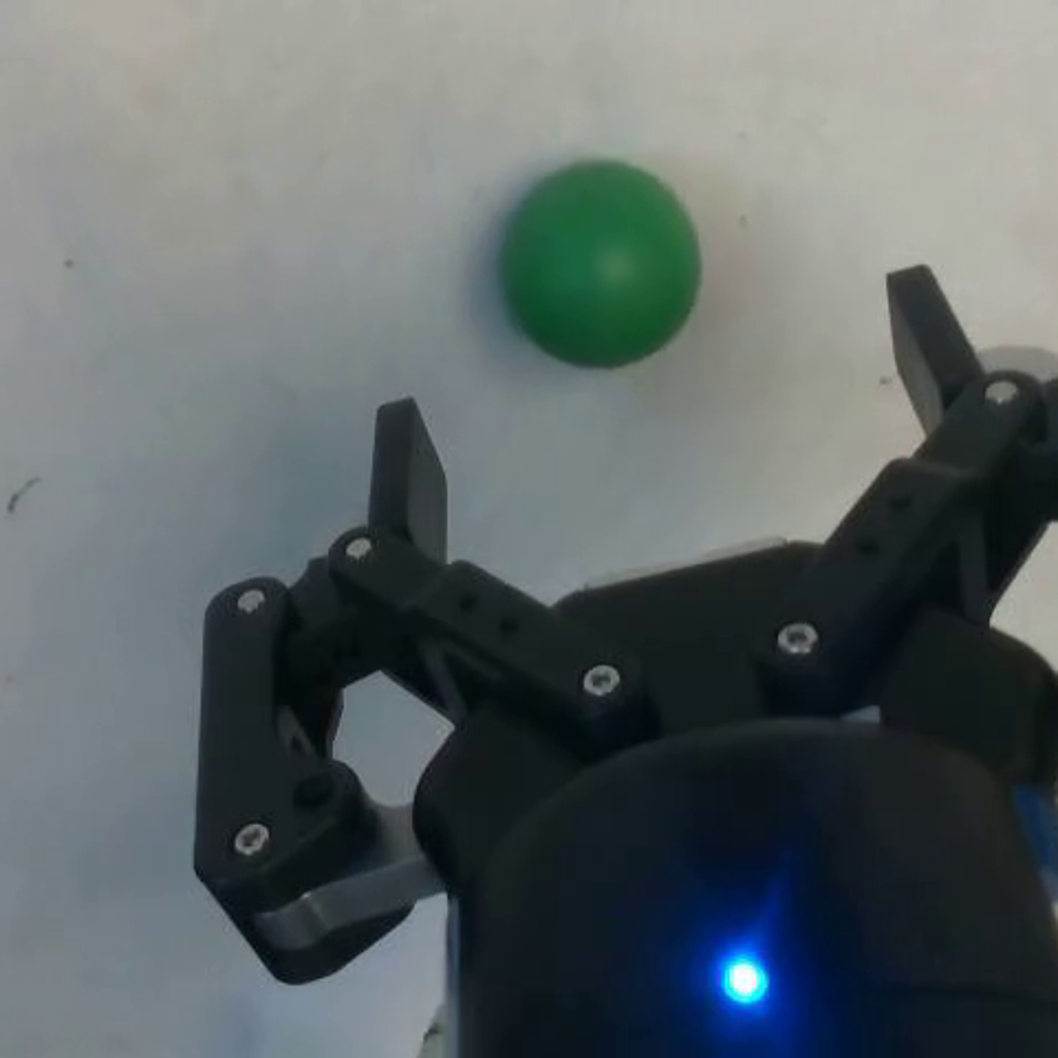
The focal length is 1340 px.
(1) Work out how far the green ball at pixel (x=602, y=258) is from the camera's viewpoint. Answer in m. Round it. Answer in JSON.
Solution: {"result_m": 0.28}
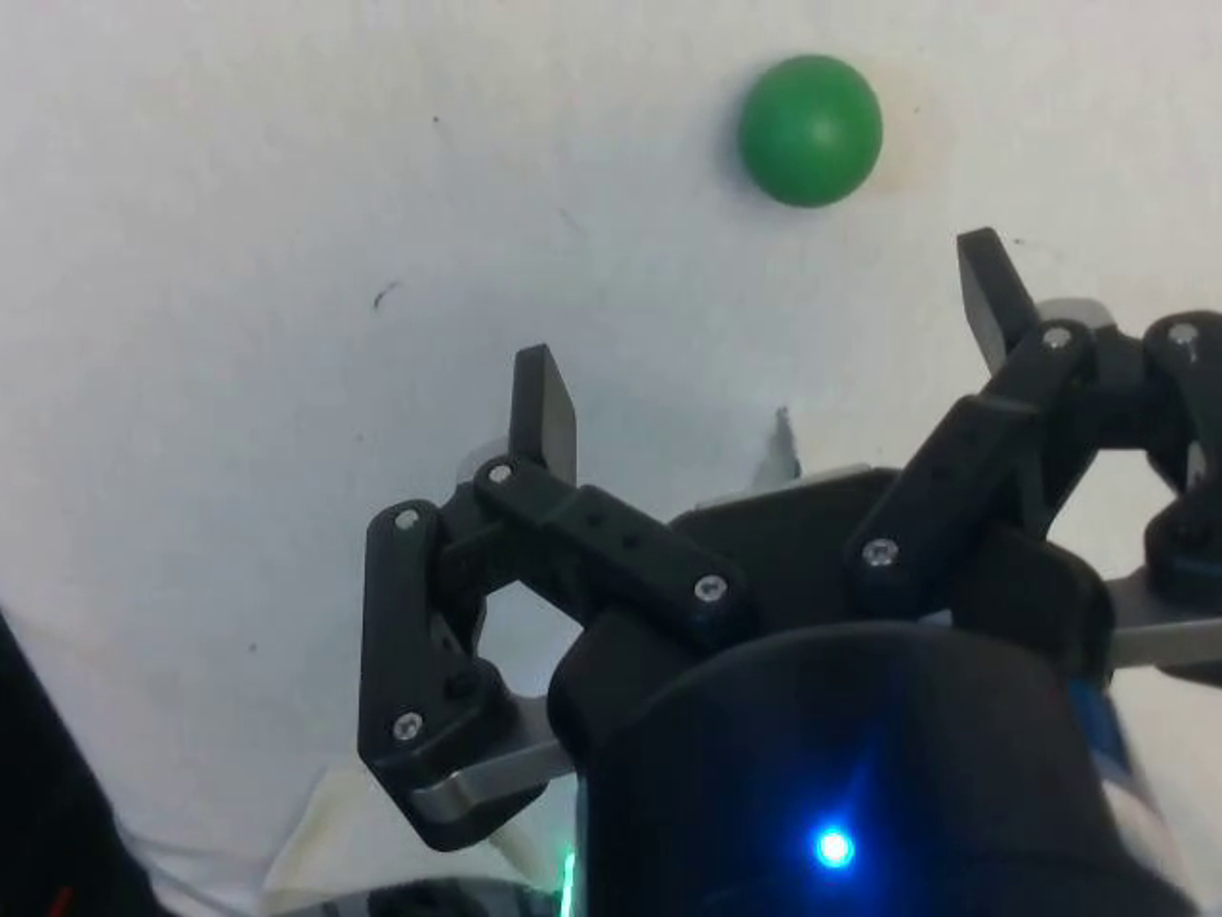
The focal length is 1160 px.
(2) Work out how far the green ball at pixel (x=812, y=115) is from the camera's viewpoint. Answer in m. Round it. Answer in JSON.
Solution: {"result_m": 0.34}
